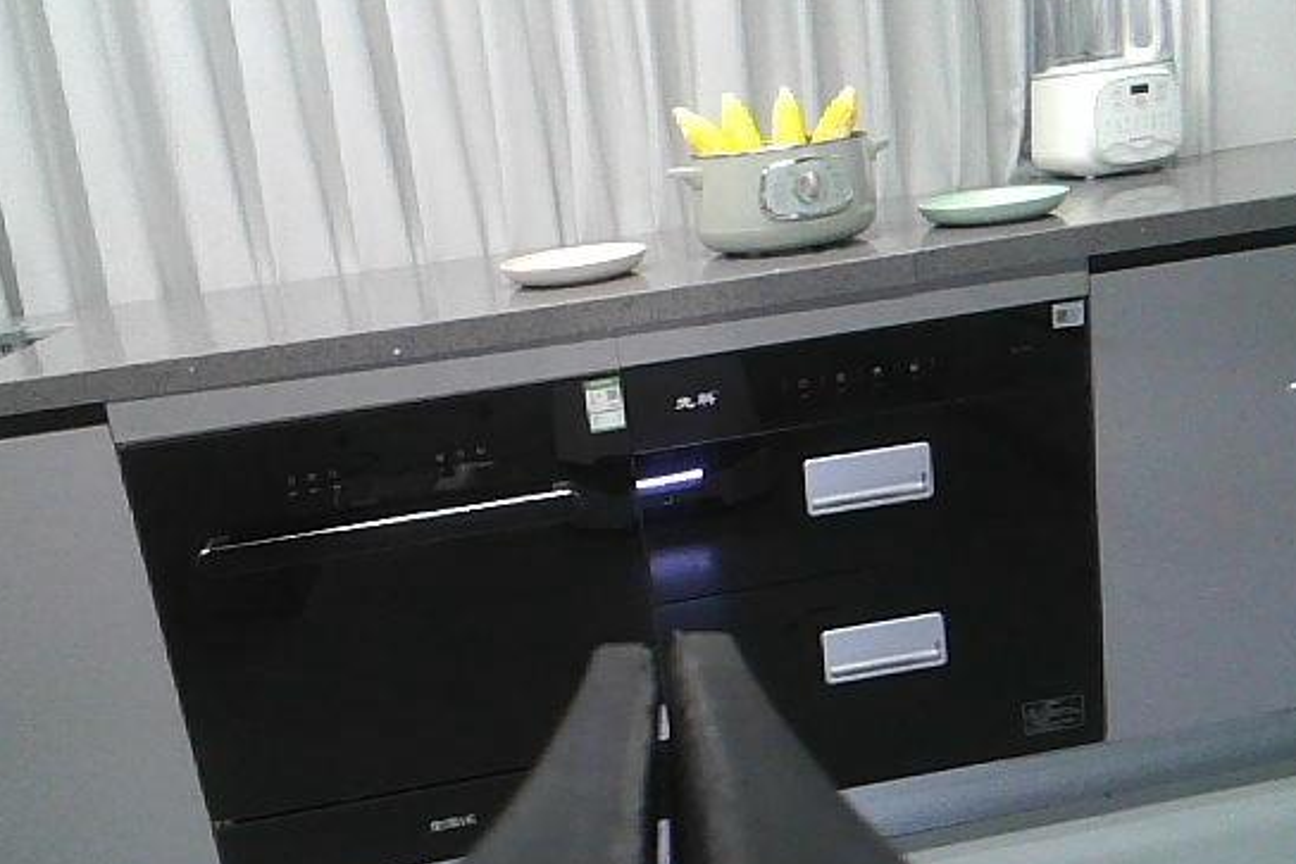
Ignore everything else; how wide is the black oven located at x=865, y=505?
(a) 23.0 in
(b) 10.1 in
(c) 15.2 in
a
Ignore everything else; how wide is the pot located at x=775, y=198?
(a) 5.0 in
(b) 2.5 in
a
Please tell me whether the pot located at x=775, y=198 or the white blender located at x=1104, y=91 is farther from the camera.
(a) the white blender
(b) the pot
a
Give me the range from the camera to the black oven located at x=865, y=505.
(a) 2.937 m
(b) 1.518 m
b
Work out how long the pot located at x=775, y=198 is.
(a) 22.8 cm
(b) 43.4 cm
a
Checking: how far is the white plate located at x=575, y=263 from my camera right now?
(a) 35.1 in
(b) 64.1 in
b
